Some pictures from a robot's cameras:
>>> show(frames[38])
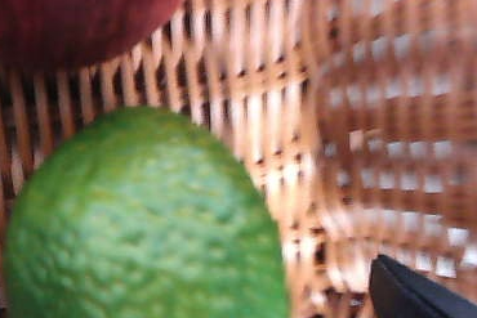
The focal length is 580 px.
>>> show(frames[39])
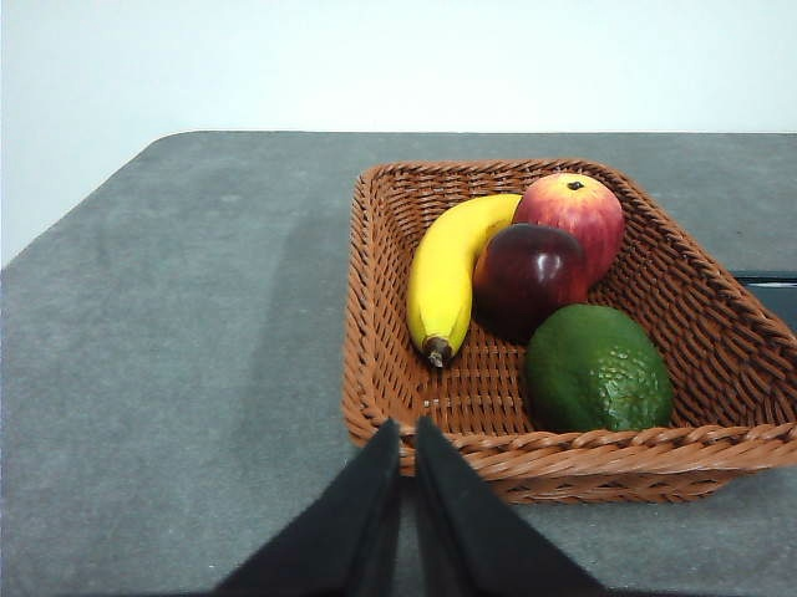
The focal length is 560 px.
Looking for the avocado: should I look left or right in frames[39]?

right

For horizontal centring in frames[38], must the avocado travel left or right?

right

